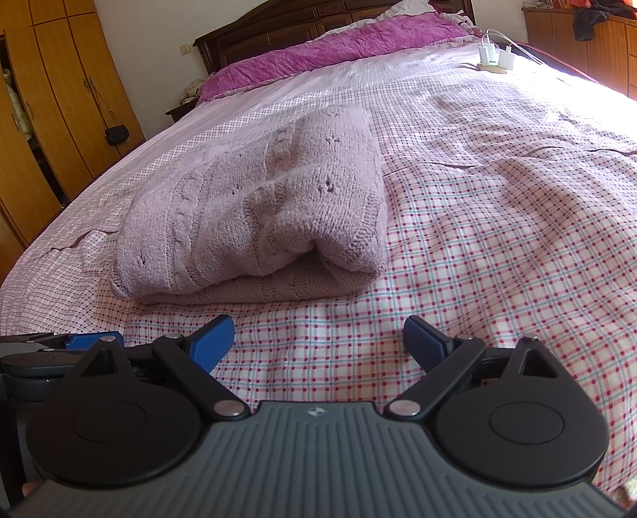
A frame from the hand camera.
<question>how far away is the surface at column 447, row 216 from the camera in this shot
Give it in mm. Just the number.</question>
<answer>193</answer>
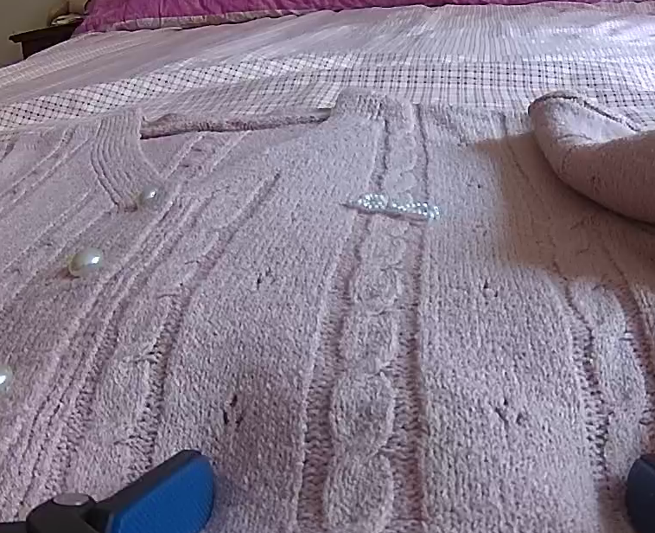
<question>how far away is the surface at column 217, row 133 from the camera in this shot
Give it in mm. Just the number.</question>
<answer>390</answer>
